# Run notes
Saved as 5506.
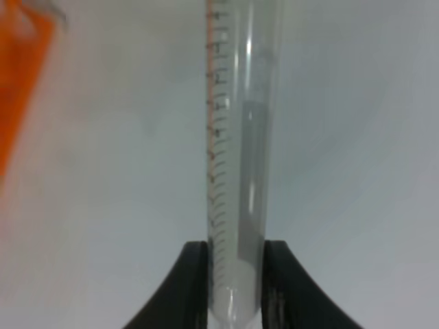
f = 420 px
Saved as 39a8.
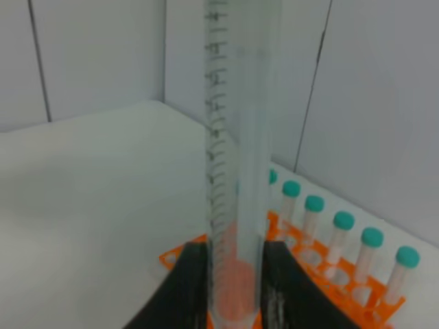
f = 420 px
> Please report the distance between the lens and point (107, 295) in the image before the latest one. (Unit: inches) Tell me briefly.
Somewhere near 11.2 inches.
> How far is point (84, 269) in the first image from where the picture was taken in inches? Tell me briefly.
11.1 inches.
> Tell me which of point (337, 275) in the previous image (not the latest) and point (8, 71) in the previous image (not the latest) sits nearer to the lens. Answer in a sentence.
It looks like point (8, 71) in the previous image (not the latest) is nearer.
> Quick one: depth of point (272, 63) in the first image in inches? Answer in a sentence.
That's 10.2 inches.
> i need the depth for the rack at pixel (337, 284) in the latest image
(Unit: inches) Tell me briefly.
About 19.5 inches.
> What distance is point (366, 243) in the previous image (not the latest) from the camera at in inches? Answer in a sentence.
Its depth is about 11.4 inches.
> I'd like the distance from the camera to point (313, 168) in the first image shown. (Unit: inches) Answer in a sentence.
The depth is 11.1 inches.
